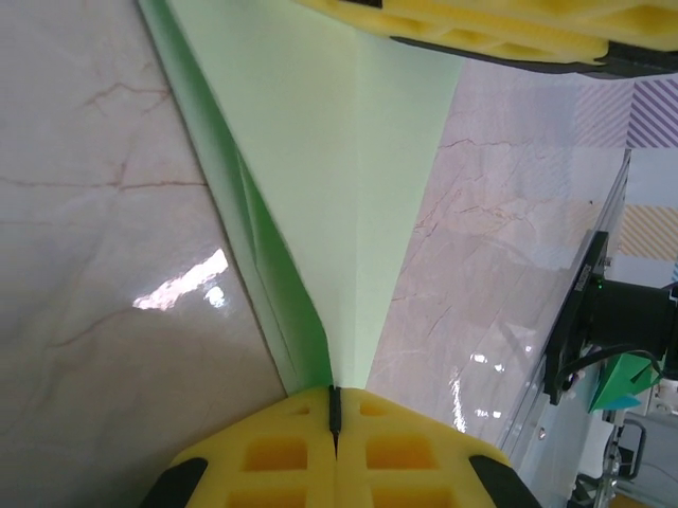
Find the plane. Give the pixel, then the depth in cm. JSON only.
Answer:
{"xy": [340, 159], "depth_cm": 8.7}

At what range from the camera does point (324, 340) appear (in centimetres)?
9.3

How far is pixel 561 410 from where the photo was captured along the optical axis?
0.44 metres

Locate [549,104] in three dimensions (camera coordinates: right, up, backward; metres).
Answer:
(0.110, 0.077, -0.210)

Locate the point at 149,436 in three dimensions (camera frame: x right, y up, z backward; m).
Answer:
(-0.028, -0.028, -0.064)

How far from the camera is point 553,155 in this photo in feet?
0.77

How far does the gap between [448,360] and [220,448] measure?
0.371ft

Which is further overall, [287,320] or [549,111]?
[549,111]

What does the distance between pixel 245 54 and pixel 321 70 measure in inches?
0.71

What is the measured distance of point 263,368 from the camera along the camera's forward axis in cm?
8.1

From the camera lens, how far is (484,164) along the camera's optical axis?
0.505 ft

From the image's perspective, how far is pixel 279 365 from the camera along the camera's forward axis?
0.08m

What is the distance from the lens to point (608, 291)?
1.188ft

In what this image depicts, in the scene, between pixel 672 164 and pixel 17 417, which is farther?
pixel 672 164

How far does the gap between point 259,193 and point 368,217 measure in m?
0.04

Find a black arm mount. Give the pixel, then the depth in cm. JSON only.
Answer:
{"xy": [605, 328], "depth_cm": 35.5}

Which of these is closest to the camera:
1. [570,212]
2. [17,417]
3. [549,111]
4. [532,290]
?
[17,417]

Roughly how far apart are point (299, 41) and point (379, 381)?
0.09 metres

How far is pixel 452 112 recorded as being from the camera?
12.6 cm
